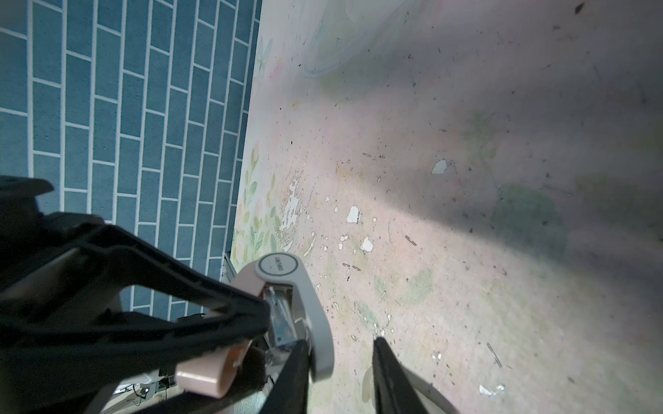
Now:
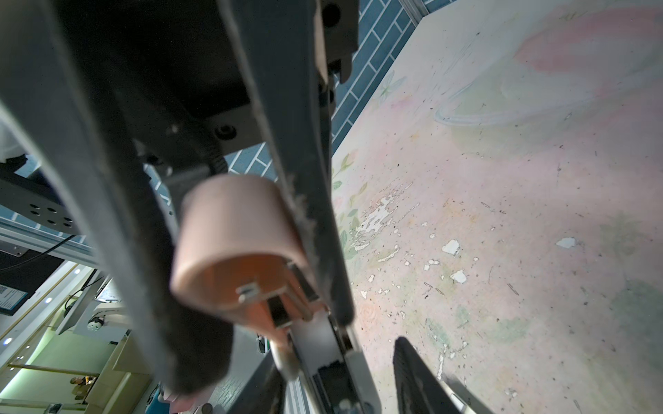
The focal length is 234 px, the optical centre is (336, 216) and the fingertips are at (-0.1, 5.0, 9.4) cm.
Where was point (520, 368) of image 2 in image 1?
[437, 326]
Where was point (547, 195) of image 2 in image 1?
[411, 119]
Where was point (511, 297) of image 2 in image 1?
[412, 250]
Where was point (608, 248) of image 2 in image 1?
[475, 158]
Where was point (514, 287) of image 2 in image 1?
[411, 237]
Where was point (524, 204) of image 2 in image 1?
[396, 139]
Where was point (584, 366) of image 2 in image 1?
[486, 302]
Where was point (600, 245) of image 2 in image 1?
[467, 158]
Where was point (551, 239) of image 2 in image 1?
[427, 169]
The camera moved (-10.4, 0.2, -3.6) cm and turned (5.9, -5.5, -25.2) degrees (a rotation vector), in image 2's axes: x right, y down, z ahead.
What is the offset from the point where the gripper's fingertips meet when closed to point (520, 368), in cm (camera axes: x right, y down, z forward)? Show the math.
Match in image 1: (437, 326)
Lens distortion: small
Without the rotation = (437, 326) rotated by (-5.9, 5.5, 25.2) degrees = (403, 403)
Disparity in x = 403 - 520 = -117 px
Pixels from centre = 403 - 336 = 67 px
Depth = (focal length × move right - pixels from centre × move ahead) / disparity = (234 × (-10.4) - 67 × (-3.6)) / (-117) = (-2433.6 - (-241.2)) / (-117) = -2192.4 / (-117) = 18.7 cm
Right of the camera ≈ 14.7 cm
Down from the camera ≈ 11.4 cm
From the fingertips = (right, down, depth) - fingertips = (14.7, 11.4, 18.7) - (-0.1, 5.0, 9.4) = (14.8, 6.4, 9.3) cm
Would the fingertips close on that exact spot? no
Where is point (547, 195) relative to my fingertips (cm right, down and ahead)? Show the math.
Match in image 1: (411, 119)
Lens distortion: small
Without the rotation = (411, 119) rotated by (-5.9, 5.5, 25.2) degrees = (463, 188)
Disparity in x = 463 - 547 = -84 px
Pixels from centre = 463 - 336 = 127 px
Depth = (focal length × move right - pixels from centre × move ahead) / disparity = (234 × (-10.4) - 127 × (-3.6)) / (-84) = (-2433.6 - (-457.2)) / (-84) = -1976.4 / (-84) = 23.5 cm
Right of the camera = (x - centre x) × depth / focal length = (547 - 336) × 23.5 / 234 = 21.2 cm
Down from the camera = (y - centre y) × depth / focal length = (195 - 216) × 23.5 / 234 = -2.1 cm
From the fingertips = (right, down, depth) - fingertips = (21.2, -2.1, 23.5) - (-0.1, 5.0, 9.4) = (21.3, -7.1, 14.1) cm
Would the fingertips close on that exact spot? no
